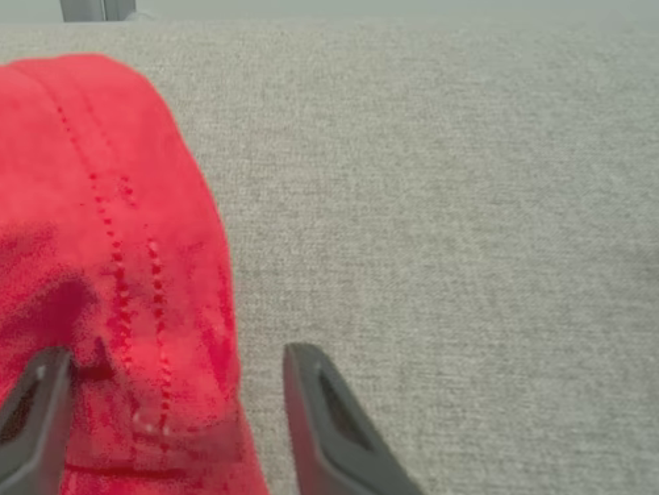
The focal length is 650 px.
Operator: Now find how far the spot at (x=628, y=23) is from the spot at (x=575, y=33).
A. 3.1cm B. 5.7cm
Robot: A
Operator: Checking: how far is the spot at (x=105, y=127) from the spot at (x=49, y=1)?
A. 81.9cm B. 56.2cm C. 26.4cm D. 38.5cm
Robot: B
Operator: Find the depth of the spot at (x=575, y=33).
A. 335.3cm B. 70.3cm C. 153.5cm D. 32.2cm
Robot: D
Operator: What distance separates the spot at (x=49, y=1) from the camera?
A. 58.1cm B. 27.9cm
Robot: A
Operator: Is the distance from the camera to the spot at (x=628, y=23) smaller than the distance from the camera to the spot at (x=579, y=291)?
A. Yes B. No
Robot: B
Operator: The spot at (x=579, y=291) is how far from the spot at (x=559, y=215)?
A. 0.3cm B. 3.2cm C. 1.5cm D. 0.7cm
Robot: B
